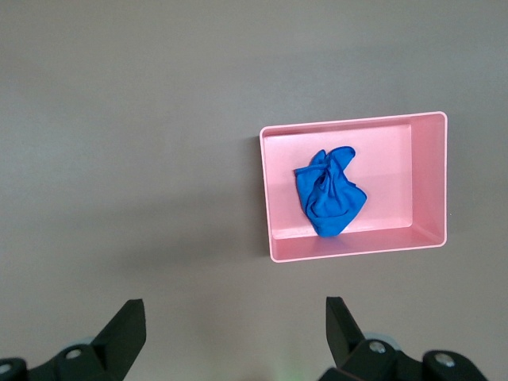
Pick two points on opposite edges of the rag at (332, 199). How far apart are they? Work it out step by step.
Physical size ≈ 16.7 cm
Opposite edges: (320, 150), (341, 231)
Size in pixels = √((341 − 320)² + (231 − 150)²) = 84 px
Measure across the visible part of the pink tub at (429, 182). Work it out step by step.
Physical size ≈ 33.3 cm
Opposite edges: (265, 195), (446, 179)
Size in pixels = √((446 − 265)² + (195 − 179)²) = 182 px
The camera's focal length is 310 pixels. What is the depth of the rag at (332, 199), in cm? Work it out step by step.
Depth = focal length × physical size / size in pixels = 310 × 16.7 / 84 = 61.6 cm
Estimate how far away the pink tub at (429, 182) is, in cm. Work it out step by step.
Depth = focal length × physical size / size in pixels = 310 × 33.3 / 182 = 56.7 cm
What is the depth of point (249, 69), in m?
0.590
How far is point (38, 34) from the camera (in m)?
0.574
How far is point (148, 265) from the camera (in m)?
0.649
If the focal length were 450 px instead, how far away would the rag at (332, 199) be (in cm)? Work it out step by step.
Depth = focal length × physical size / size in pixels = 450 × 16.7 / 84 = 89.5 cm
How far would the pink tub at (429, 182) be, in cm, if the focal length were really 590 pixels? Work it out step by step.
Depth = focal length × physical size / size in pixels = 590 × 33.3 / 182 = 108.0 cm
